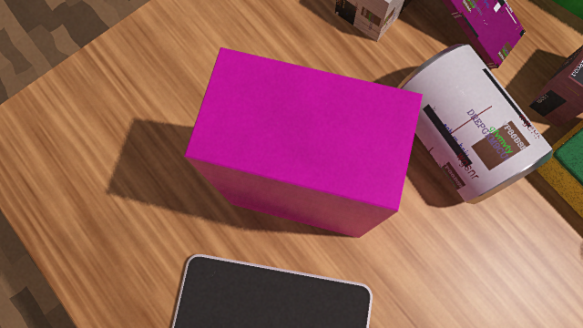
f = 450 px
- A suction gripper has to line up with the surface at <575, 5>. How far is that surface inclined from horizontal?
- 90 deg
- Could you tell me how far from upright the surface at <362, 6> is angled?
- 0 deg
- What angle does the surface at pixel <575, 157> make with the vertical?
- 90 deg
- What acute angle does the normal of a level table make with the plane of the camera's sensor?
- 76 deg
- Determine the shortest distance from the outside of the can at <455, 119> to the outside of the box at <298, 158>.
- 3.6 centimetres
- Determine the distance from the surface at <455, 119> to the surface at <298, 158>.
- 15.8 centimetres
